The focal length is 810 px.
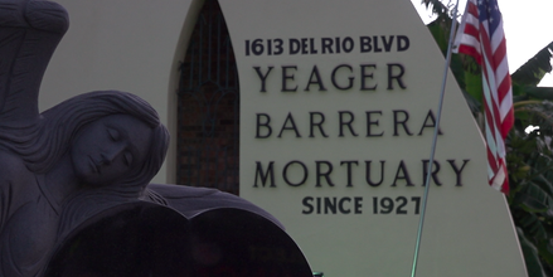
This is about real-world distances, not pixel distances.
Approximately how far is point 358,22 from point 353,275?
272cm

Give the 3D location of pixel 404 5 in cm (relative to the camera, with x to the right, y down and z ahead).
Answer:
(139, -144, 882)

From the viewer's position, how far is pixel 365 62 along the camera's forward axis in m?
8.79

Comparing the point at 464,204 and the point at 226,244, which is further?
the point at 464,204

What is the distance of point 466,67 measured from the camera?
11518 millimetres

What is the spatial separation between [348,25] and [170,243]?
247 inches

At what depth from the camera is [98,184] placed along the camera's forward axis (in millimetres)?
2828

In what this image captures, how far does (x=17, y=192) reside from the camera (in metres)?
2.64

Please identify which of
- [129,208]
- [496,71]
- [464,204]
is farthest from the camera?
[464,204]

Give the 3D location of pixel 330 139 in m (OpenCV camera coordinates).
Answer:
(0.58, 0.01, 8.71)

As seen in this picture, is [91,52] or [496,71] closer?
[496,71]

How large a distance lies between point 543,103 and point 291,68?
5404 millimetres

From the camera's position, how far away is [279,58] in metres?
8.96

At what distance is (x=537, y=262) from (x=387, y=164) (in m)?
3.86

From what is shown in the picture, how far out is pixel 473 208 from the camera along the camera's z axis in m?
8.40

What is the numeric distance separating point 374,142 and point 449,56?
5.15ft

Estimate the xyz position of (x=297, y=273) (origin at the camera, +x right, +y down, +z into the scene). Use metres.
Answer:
(0.08, 0.51, 3.05)

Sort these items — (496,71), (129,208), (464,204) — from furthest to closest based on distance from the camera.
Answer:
1. (464,204)
2. (496,71)
3. (129,208)

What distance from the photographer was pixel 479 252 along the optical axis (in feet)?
27.4

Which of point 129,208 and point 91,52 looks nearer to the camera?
point 129,208

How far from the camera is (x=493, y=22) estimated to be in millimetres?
6942

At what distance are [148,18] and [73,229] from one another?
6.77 metres

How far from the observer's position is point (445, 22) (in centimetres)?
1196
